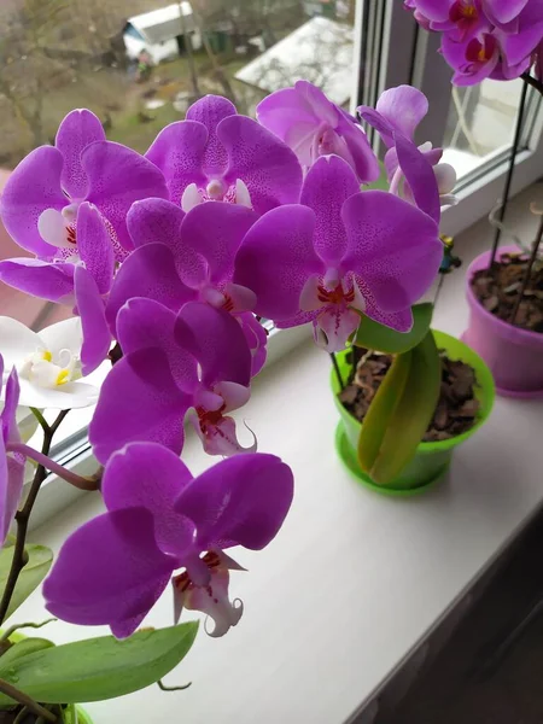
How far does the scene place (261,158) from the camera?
0.36 metres

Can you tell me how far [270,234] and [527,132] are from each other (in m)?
1.06

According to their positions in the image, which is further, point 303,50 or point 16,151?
point 303,50

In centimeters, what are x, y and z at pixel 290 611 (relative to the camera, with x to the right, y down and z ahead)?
(2, 27, 75)

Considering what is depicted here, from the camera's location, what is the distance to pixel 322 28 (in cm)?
92

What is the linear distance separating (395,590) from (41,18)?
2.25ft

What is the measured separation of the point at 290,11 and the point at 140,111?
10.3 inches

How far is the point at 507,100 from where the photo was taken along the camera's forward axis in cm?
119

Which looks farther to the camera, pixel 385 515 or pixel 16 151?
pixel 385 515

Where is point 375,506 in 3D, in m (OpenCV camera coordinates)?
(0.13, 0.18, 0.85)

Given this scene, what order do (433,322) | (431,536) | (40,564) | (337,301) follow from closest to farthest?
1. (337,301)
2. (40,564)
3. (431,536)
4. (433,322)

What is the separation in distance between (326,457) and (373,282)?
0.55 meters

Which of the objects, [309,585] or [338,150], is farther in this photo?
[309,585]

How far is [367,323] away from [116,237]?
0.27 meters

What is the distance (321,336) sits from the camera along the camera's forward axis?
379 millimetres

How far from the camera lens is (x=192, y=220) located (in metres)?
0.32

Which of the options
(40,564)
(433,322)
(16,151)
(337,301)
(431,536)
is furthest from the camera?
(433,322)

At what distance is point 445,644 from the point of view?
96cm

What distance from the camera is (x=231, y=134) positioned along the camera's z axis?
1.19 ft

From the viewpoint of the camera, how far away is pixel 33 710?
0.47 metres

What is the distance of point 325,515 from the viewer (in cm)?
83

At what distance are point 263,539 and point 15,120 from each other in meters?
0.52

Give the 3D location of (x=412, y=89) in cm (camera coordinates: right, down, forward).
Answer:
(8, -16, 41)
